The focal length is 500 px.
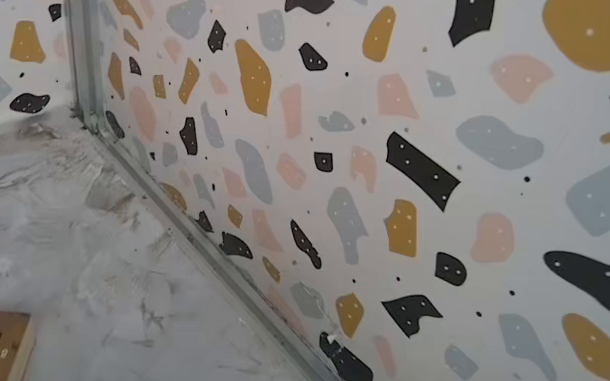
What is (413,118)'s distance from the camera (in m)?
0.312

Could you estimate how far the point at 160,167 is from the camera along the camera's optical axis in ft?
1.846

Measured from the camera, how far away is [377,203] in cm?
35.6

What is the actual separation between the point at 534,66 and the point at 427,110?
63 mm

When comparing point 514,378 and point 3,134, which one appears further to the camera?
point 3,134

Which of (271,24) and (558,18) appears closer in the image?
(558,18)

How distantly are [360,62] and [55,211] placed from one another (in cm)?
33.0

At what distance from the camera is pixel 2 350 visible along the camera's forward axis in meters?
0.325

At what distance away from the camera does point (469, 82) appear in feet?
0.920

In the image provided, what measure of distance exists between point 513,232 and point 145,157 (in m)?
0.424

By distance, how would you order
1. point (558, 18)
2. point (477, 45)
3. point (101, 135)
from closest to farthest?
point (558, 18) < point (477, 45) < point (101, 135)

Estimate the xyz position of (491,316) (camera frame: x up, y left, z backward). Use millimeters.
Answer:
(-69, -109, -325)

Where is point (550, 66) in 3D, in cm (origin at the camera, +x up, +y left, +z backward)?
(5.7, -11.5, -25.2)

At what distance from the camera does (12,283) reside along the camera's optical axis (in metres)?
0.397

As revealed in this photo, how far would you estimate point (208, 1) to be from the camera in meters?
0.406

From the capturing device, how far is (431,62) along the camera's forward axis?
0.291 metres

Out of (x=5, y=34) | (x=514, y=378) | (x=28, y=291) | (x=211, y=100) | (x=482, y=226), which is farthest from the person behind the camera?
(x=5, y=34)

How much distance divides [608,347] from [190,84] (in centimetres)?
36.4

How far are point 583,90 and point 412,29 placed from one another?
0.298 ft

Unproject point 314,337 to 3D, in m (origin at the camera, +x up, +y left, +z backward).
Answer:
(-0.121, -0.005, -0.461)

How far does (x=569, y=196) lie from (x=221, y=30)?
0.909ft

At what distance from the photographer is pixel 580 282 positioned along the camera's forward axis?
11.03 inches
